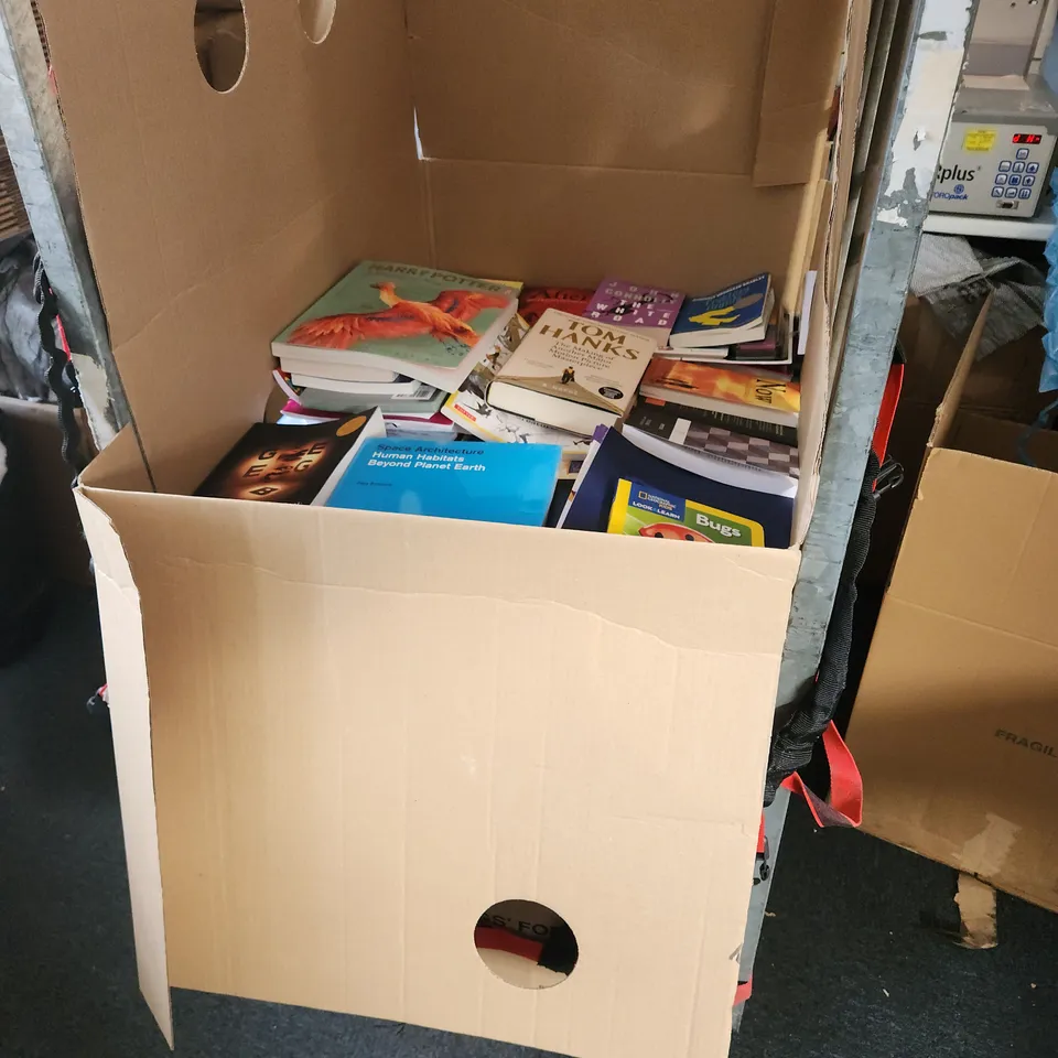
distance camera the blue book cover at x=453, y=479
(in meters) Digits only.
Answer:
1.47
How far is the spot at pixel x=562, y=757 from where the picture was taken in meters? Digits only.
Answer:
1.33
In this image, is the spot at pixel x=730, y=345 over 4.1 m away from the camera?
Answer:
No
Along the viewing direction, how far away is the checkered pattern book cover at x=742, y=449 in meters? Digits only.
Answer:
1.58
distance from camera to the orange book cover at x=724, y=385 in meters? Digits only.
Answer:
1.72
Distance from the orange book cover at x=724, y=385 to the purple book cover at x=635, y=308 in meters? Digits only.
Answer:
0.23
